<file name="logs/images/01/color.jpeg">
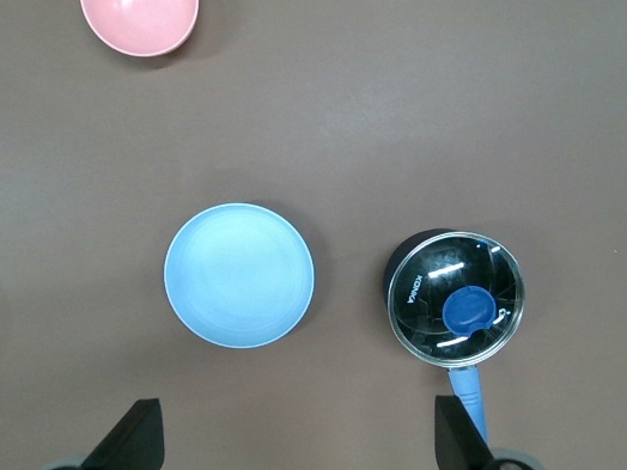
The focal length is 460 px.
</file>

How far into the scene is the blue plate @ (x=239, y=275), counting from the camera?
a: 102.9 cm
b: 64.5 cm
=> b
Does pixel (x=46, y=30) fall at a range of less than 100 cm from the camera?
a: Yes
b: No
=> a
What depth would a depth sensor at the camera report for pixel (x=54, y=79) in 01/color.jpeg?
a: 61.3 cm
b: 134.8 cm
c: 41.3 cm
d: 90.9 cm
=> a
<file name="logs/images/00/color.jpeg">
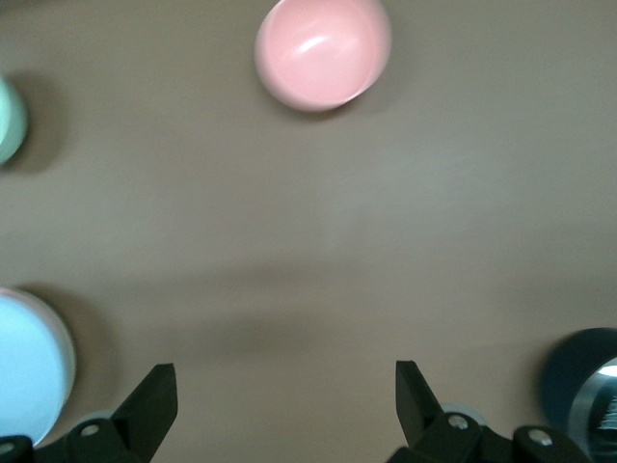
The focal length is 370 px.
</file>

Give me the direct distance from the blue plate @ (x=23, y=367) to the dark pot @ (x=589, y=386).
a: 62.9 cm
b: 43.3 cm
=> a
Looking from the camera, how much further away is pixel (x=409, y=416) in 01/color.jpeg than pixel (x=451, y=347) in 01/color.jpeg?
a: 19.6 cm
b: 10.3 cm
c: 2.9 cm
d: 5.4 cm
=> b
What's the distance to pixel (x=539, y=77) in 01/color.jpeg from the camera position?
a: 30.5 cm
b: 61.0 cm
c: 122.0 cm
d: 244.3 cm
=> b
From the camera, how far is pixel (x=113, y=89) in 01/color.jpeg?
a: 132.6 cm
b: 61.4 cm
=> b
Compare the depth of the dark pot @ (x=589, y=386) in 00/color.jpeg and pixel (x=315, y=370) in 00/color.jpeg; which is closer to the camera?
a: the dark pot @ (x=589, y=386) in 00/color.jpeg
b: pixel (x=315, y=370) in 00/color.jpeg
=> a
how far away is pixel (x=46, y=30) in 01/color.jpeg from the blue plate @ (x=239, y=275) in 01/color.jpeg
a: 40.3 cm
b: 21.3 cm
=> a
